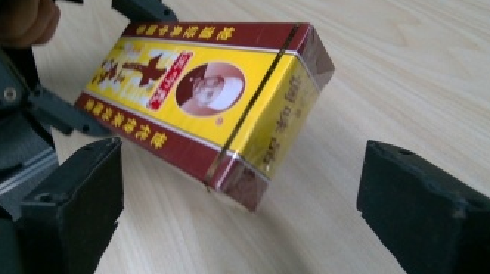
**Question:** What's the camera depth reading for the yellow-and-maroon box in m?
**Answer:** In camera coordinates, the yellow-and-maroon box has a depth of 0.113 m.

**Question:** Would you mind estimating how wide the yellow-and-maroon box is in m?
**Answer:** Edge to edge, the yellow-and-maroon box spans 0.057 m.

